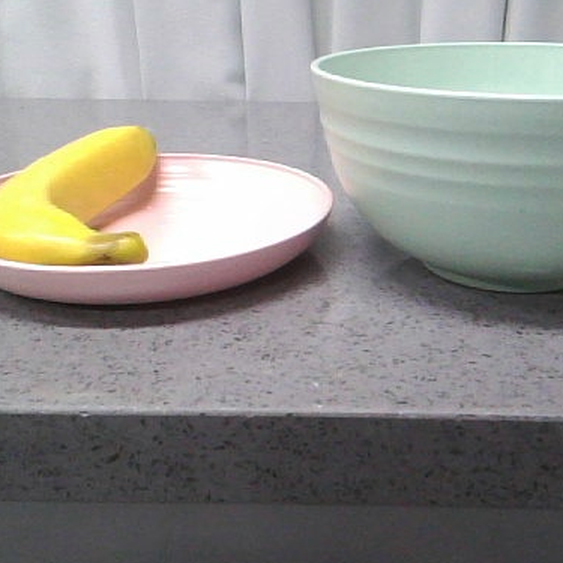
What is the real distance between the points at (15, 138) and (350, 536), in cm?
75.2
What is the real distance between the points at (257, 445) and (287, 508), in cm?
4.8
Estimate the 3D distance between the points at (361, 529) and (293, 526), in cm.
2.7
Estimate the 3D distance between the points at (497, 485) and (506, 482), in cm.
0.3
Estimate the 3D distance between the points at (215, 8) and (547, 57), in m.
0.49
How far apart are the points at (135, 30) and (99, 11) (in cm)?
4.8
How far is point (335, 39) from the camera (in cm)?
81.5
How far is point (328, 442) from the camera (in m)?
0.26
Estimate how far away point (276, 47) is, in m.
0.81
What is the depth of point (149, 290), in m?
0.30
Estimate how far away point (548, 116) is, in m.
0.26
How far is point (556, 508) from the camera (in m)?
0.29
